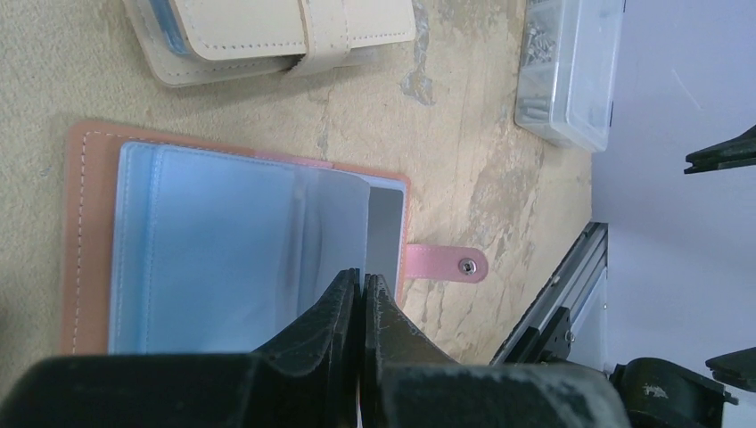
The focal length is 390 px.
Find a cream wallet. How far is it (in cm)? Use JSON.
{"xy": [211, 40], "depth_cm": 10.5}
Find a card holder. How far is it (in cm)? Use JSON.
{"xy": [240, 231], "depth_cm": 14.9}
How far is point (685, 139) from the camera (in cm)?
48.2
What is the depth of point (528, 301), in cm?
39.8
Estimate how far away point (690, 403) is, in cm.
31.5
